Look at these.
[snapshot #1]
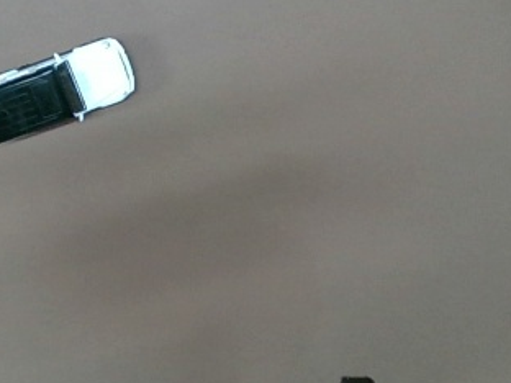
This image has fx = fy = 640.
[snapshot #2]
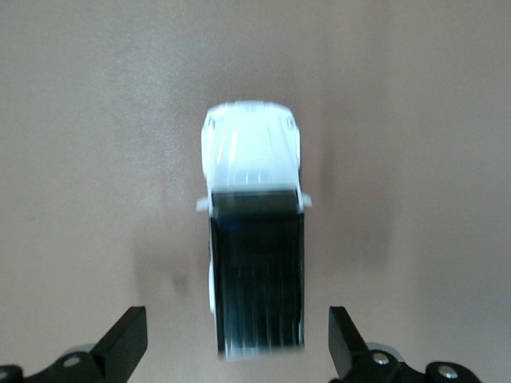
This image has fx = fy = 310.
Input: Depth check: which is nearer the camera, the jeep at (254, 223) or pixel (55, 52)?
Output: the jeep at (254, 223)
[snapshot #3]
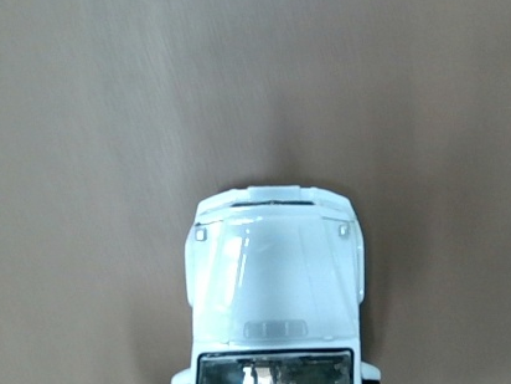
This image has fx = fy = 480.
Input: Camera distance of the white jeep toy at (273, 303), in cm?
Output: 12.7 centimetres
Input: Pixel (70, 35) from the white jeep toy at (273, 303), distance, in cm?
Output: 9.8 centimetres
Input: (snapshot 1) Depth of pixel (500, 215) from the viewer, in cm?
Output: 60.7 centimetres
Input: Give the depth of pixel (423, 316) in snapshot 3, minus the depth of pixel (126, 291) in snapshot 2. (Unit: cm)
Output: -2.9 centimetres
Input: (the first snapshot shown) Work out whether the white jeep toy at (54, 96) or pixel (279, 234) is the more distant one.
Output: pixel (279, 234)
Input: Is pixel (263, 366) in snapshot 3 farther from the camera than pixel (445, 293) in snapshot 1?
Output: no
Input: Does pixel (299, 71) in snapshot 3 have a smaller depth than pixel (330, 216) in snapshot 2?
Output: yes
